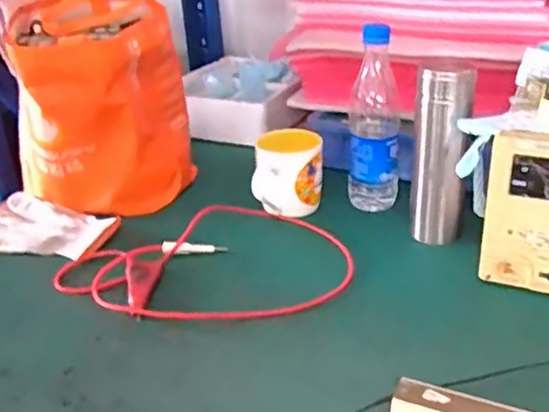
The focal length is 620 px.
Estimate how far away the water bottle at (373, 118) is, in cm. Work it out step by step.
Endpoints: (376, 23), (372, 212)
Real size ≈ 23.3 cm
Apparent size = √((376 − 372)² + (212 − 23)²) = 189 px
Distance from the camera = focal length × real size ÷ apparent size = 620 × 23.3 ÷ 189 = 76.4 cm
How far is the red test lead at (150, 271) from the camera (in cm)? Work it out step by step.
Endpoints: (57, 271), (354, 269)
Real size ≈ 32.5 cm
Apparent size = √((354 − 57)² + (271 − 269)²) = 297 px
Distance from the camera = focal length × real size ÷ apparent size = 620 × 32.5 ÷ 297 = 67.8 cm
